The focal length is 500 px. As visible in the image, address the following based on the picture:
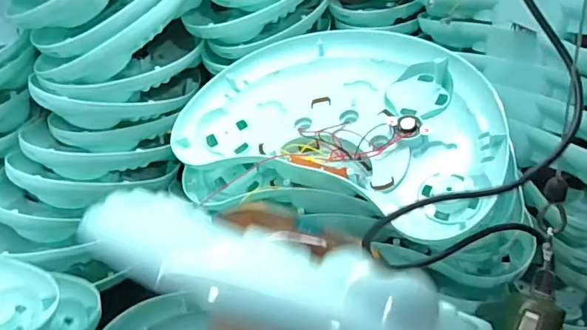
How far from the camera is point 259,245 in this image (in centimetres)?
30.9

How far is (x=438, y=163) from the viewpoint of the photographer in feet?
1.550

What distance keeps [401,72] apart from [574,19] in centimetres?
18.1

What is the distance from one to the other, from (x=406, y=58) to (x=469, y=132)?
4.47 inches

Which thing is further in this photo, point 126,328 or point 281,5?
point 281,5

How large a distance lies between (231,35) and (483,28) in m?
0.300

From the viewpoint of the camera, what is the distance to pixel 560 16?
0.521 metres

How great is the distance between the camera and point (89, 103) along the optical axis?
52.9cm

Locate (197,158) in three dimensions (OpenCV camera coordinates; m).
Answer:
(-0.103, -0.007, 0.534)

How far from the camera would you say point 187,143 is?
0.540 meters

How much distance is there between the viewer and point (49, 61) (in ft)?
1.742

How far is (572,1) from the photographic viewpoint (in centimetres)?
50.2

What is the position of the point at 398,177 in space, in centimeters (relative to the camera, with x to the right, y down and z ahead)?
(9.9, 1.2, 47.1)

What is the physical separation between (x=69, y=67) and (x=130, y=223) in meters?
0.224

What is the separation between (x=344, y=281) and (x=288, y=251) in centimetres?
4.0

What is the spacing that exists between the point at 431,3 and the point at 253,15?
0.700 ft

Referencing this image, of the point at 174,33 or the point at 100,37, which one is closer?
the point at 100,37

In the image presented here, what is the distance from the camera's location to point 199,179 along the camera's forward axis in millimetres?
555

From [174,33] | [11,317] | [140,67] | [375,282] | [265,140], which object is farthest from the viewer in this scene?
[174,33]

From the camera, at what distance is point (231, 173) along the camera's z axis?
57.5 centimetres

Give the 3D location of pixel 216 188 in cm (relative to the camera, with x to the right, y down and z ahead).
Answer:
(-8.7, 2.6, 56.6)

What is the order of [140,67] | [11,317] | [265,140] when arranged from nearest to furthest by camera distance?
[11,317] → [265,140] → [140,67]

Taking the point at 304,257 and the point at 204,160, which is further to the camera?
the point at 204,160
